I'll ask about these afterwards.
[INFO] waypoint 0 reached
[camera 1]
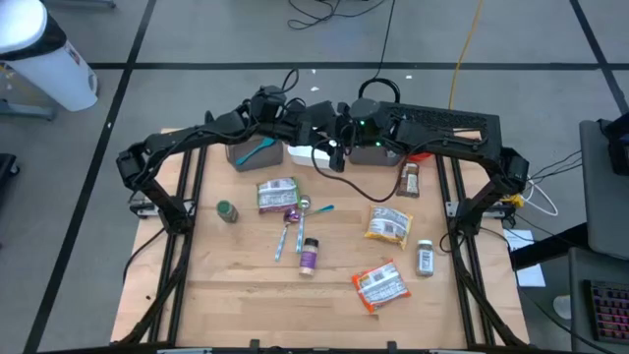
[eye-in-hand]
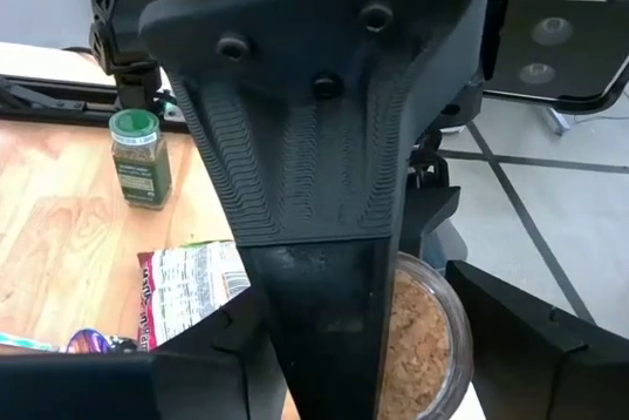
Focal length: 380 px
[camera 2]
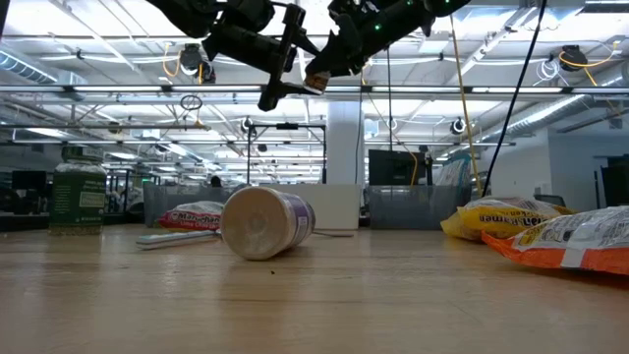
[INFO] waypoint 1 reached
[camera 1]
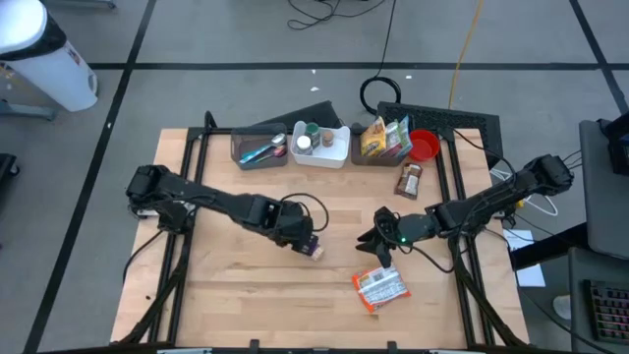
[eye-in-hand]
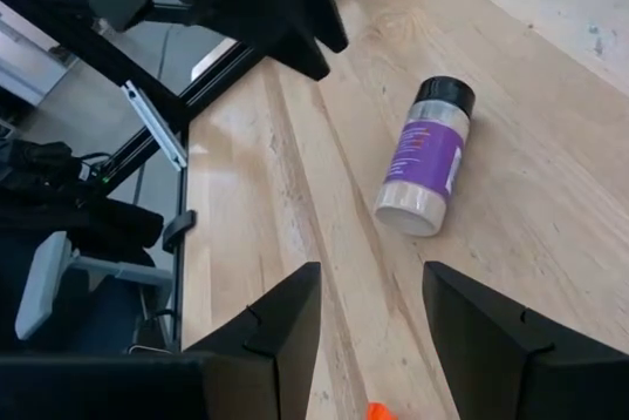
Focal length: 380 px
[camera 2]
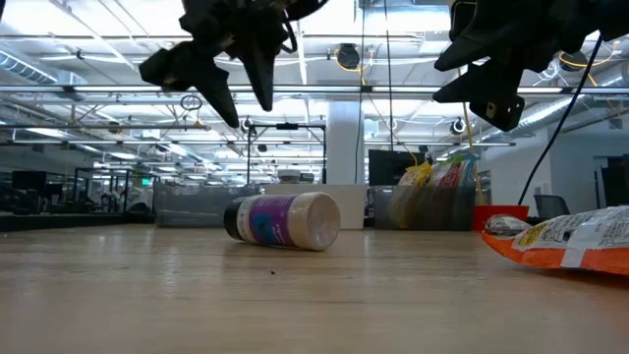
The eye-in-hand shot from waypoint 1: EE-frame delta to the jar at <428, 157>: right 5.1 centimeters, up 0.1 centimeters, forward 15.3 centimeters
